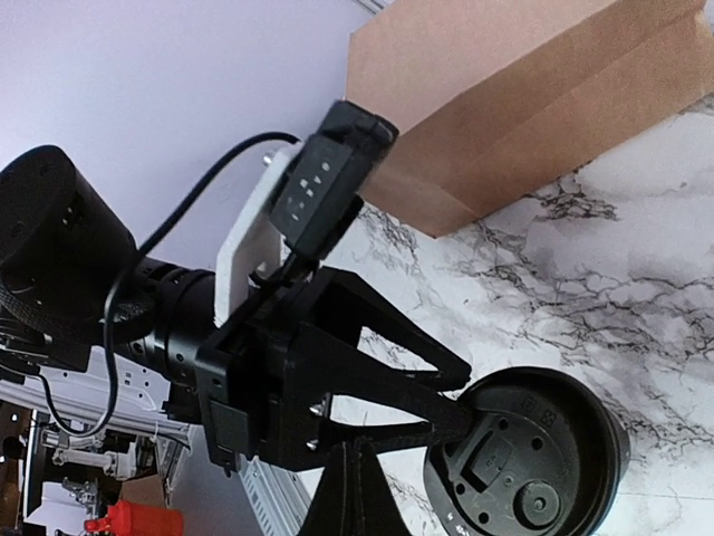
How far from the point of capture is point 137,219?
609 mm

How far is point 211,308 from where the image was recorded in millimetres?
157

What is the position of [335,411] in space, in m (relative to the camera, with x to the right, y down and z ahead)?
(-0.014, 0.161, 0.403)

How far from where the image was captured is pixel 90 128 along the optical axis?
52.5 cm

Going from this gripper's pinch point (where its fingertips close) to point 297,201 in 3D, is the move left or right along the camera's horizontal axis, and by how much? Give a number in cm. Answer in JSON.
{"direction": "left", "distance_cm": 1.8}

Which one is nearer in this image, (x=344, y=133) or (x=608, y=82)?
(x=344, y=133)

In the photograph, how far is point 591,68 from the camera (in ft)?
0.635

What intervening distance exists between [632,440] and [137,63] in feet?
2.564

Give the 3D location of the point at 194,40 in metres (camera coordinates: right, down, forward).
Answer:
(-0.269, -0.393, 0.563)

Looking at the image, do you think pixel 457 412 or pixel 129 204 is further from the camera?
pixel 129 204

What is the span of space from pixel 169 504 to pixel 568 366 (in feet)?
3.184

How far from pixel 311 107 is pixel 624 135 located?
59.2 cm

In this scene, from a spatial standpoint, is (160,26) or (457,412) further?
(160,26)

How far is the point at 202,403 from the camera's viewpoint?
0.127 metres

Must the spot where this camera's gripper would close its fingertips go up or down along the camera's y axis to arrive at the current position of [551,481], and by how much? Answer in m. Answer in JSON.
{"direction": "down", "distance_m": 0.025}

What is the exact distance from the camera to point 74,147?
52.0cm

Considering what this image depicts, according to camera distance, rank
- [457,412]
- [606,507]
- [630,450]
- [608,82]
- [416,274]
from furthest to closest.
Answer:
[416,274]
[608,82]
[630,450]
[457,412]
[606,507]

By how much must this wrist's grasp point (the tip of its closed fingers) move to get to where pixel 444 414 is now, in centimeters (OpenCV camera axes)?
(3.6, 0.6, 4.5)

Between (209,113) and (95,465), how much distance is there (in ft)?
4.101

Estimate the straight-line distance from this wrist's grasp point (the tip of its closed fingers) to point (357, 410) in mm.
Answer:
299

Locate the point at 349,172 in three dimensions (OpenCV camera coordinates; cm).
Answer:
(0.1, -2.9, 11.8)

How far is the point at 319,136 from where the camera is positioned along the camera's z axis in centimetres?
11.7

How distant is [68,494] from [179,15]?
168.84 inches

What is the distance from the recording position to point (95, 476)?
2510 mm

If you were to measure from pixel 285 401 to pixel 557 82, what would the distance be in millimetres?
242

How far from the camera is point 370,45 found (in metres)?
0.374

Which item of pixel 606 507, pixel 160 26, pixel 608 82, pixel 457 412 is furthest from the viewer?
pixel 160 26
